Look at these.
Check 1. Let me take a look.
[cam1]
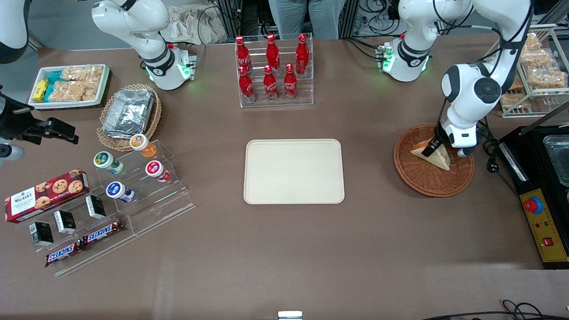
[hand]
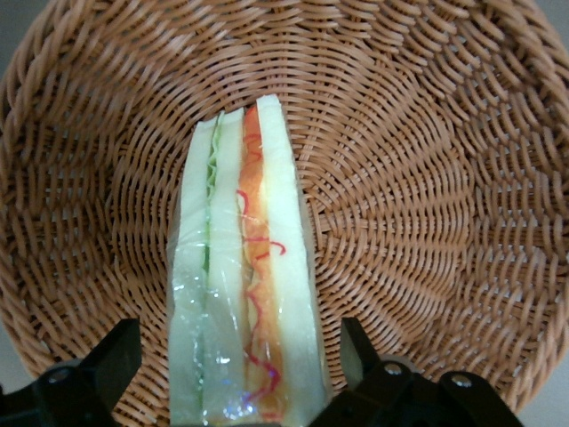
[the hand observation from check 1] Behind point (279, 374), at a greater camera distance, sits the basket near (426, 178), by 9.1 centimetres.
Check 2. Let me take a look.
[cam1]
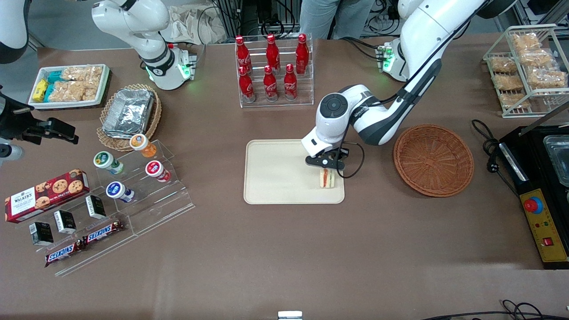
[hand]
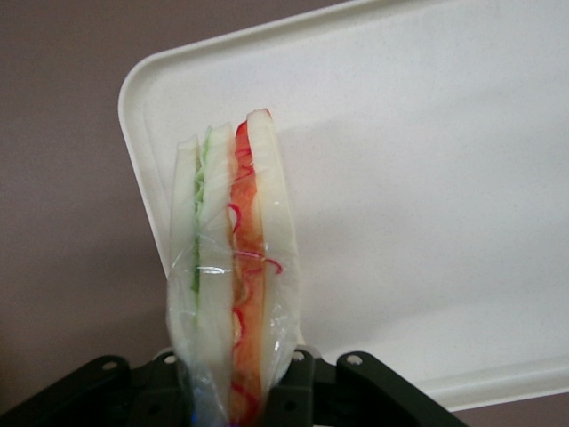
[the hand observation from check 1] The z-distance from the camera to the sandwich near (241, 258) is 12.4 centimetres.
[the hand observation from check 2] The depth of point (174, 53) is 20.8 centimetres.
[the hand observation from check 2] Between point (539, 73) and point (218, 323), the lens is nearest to point (218, 323).
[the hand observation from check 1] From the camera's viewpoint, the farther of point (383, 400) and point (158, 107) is point (158, 107).
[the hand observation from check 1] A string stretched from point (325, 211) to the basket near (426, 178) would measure 6.1 centimetres.
